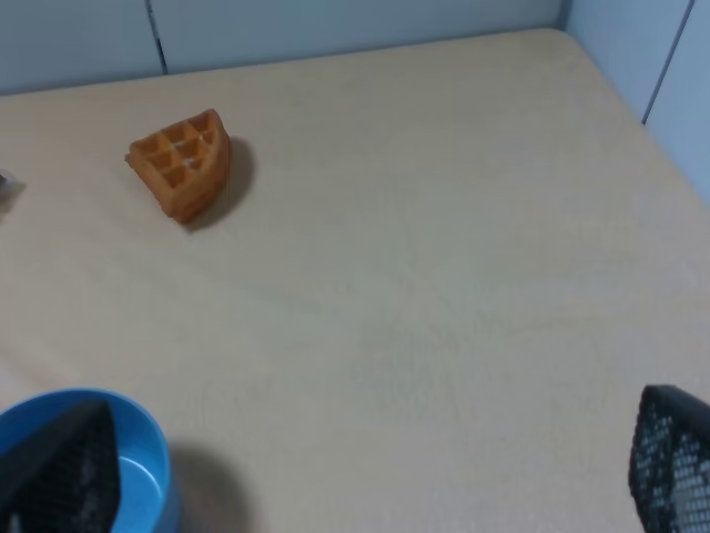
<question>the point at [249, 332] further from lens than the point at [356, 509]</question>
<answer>Yes.</answer>
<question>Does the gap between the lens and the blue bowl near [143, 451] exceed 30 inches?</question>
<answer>No.</answer>
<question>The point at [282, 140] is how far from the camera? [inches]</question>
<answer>Roughly 23.1 inches.</answer>
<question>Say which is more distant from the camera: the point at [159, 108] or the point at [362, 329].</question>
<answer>The point at [159, 108].</answer>
